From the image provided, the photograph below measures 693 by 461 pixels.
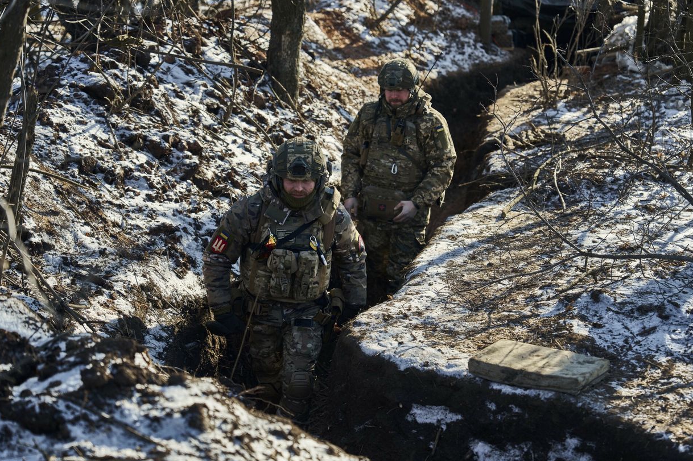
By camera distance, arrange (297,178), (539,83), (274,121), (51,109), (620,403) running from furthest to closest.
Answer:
(539,83) → (274,121) → (51,109) → (297,178) → (620,403)

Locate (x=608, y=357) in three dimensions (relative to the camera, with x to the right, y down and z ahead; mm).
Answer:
(1718, 832, 4873)

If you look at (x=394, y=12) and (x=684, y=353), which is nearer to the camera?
(x=684, y=353)

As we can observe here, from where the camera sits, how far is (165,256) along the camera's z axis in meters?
6.16

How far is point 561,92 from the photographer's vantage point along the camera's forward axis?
11.5m

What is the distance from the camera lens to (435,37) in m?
14.3

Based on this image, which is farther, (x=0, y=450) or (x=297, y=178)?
(x=297, y=178)

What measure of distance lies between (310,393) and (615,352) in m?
2.19

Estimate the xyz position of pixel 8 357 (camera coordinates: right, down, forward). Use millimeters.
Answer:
(-1590, 600, 3477)

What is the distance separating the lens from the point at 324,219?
5.41 metres

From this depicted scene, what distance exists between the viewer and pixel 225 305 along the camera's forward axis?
548cm

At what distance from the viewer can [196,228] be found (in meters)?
6.65

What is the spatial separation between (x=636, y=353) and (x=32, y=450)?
369 centimetres

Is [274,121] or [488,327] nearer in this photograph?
[488,327]

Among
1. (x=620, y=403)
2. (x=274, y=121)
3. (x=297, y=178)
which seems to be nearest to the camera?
(x=620, y=403)

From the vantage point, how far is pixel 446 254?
266 inches

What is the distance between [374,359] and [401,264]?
229 centimetres

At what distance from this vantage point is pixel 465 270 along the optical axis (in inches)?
251

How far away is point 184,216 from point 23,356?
326 centimetres

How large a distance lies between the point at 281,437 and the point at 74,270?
2.64 metres

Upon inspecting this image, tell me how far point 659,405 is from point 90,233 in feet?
13.9

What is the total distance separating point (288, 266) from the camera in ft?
17.5

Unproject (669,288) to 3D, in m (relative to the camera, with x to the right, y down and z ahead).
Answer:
(2.42, 0.43, 5.57)
